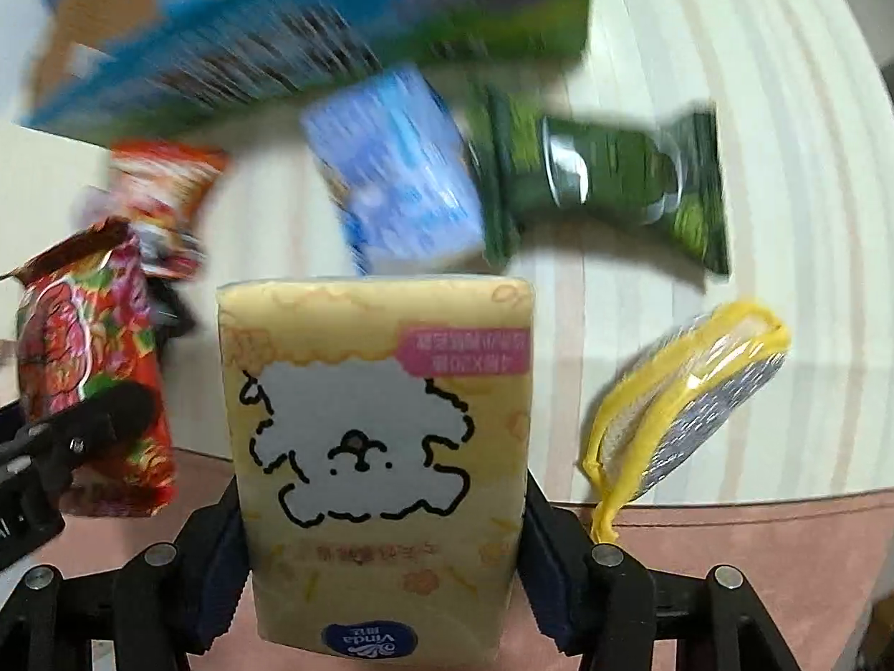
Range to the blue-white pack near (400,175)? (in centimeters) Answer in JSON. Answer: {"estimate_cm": 16.3}
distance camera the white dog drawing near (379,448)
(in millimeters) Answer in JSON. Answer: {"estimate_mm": 84}
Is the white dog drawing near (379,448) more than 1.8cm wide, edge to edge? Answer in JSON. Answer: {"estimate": true}
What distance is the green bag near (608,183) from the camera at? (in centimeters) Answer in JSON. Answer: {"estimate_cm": 14.2}
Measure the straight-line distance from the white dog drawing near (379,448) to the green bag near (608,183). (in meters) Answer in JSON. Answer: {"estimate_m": 0.132}
